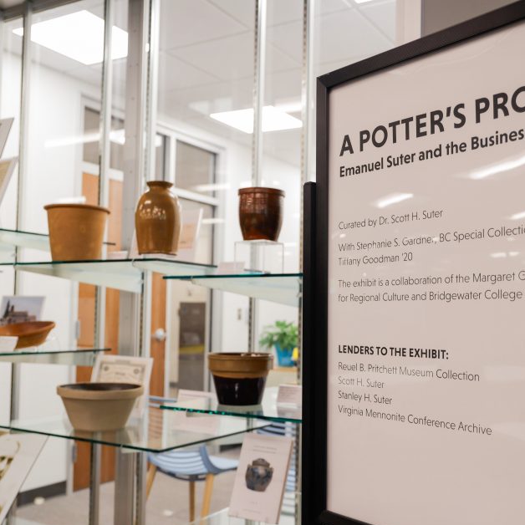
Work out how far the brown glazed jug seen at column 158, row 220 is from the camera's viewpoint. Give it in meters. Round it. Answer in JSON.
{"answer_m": 2.1}
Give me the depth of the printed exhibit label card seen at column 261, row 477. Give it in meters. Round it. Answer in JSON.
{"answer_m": 1.9}
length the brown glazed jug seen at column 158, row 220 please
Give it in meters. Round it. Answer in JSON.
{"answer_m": 0.2}
